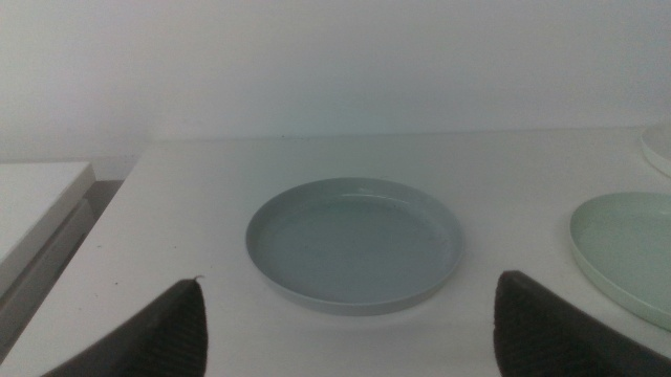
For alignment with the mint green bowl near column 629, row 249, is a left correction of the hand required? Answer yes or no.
No
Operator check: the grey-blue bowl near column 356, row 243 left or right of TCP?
Right
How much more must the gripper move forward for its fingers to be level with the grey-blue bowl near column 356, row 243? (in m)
Roughly 0.273 m
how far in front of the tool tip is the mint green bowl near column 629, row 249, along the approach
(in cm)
Roughly 26.1 cm
